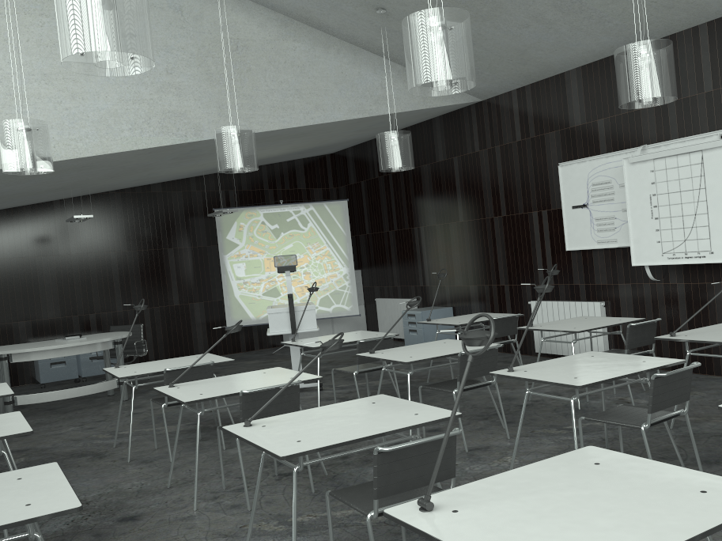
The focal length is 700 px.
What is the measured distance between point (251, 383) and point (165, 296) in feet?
22.0

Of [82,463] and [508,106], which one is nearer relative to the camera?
[82,463]

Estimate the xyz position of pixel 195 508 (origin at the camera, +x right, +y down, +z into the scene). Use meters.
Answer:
(-0.97, 1.40, 4.14)

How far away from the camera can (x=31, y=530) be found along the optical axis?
2.42 meters

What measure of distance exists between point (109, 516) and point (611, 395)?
13.7ft

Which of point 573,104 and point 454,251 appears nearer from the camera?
point 573,104

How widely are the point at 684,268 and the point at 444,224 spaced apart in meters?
3.75

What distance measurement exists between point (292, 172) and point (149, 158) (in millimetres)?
4553

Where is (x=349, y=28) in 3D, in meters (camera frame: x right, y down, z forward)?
(-0.13, -2.64, 7.65)

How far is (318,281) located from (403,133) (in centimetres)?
420

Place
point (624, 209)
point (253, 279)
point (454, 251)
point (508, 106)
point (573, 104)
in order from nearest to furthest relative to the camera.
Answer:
point (624, 209) < point (573, 104) < point (508, 106) < point (454, 251) < point (253, 279)

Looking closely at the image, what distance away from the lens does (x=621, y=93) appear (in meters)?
4.54

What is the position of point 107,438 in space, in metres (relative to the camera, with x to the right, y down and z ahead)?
(-2.20, 1.46, 6.16)

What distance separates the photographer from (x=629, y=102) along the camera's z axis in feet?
15.5

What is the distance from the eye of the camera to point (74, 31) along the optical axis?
2.67m

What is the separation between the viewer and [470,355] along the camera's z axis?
6.90 feet

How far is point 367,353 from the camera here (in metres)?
5.36

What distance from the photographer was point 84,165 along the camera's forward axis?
23.1ft

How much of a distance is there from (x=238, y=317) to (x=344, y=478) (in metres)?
6.35

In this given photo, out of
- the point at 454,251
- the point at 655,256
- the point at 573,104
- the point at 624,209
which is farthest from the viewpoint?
the point at 454,251

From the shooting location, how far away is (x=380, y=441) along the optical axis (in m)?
5.28

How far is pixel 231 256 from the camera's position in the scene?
1057 cm

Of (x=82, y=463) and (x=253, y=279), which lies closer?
(x=82, y=463)
